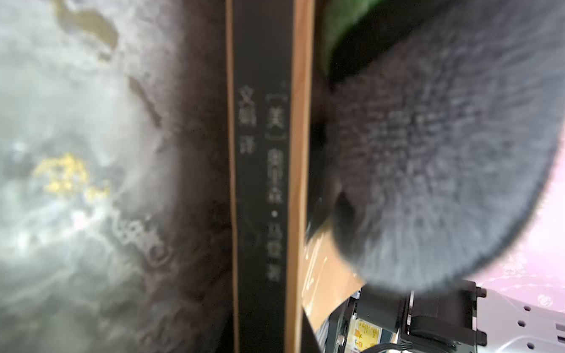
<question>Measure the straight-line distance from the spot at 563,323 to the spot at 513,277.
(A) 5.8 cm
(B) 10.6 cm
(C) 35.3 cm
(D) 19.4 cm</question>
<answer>(C) 35.3 cm</answer>
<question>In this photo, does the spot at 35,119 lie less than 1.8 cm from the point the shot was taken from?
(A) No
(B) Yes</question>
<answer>(A) No</answer>
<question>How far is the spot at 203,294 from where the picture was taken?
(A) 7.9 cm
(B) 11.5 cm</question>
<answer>(A) 7.9 cm</answer>
